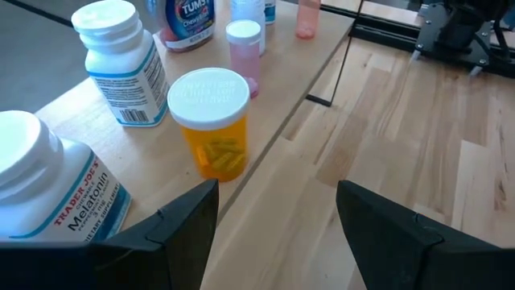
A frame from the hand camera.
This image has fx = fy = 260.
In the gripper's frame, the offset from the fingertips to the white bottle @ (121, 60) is 101 millimeters to the left, 51 millimeters up and 83 millimeters forward.
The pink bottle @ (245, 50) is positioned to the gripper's left.
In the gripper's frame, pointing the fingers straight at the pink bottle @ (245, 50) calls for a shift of 21 millimeters to the left and 57 millimeters up.
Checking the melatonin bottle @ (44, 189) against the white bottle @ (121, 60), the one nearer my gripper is the melatonin bottle.
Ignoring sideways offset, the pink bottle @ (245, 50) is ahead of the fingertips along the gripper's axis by 116 millimeters.
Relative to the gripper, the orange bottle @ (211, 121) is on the left.
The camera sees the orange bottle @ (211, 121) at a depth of 131 millimeters.
